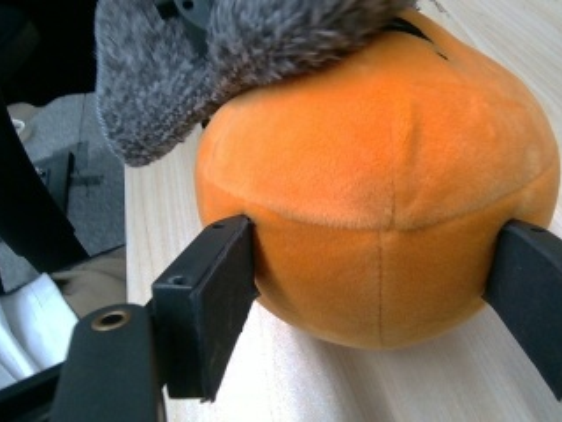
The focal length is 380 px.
- Any idea how wide the orange plush at pixel (378, 159) is? Answer in a sentence.
- Measured across, the orange plush at pixel (378, 159) comes to 3.1 inches.
- Estimate the distance between the camera and the grey fluffy cloth at pixel (274, 39). Answer in a sentence.
- The camera sees the grey fluffy cloth at pixel (274, 39) at a depth of 3.7 inches.
- Between the grey fluffy cloth at pixel (274, 39) and the orange plush at pixel (378, 159), how far is it? Answer in a sentence.
- The segment joining the orange plush at pixel (378, 159) and the grey fluffy cloth at pixel (274, 39) has a length of 1.7 inches.
